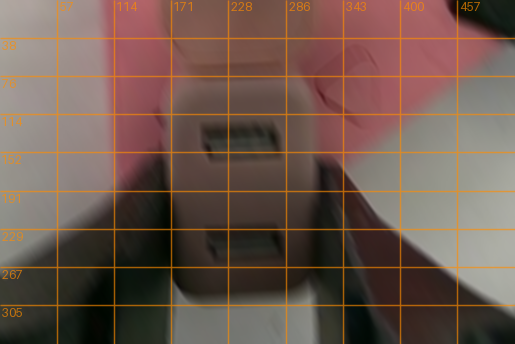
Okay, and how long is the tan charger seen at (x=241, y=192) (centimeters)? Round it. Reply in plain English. At full length, the tan charger seen at (x=241, y=192) measures close to 4 centimeters.
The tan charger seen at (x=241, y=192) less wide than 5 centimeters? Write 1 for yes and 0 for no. 1
